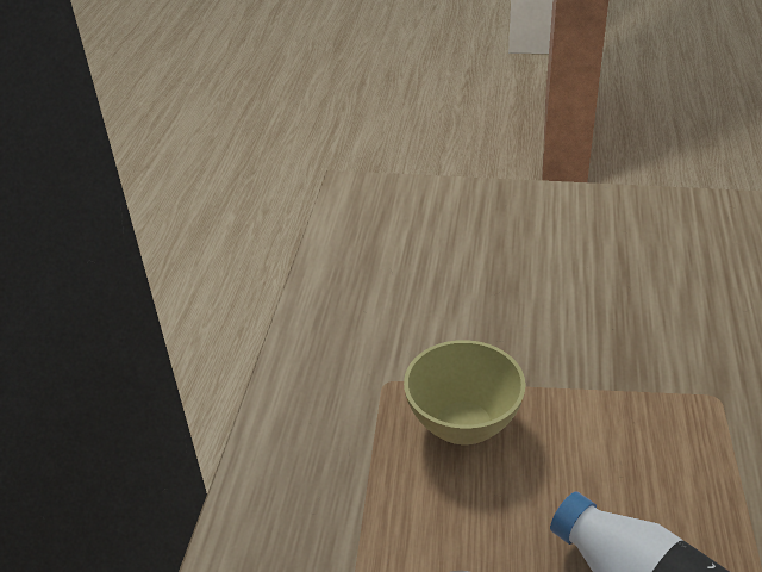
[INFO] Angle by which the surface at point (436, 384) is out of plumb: 31 degrees
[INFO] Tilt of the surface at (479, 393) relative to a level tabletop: 53 degrees
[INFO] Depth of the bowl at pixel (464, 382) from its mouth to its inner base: 41 millimetres
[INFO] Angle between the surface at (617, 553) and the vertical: 47 degrees
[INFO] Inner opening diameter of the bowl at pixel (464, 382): 79 millimetres
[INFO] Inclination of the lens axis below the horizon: 40 degrees
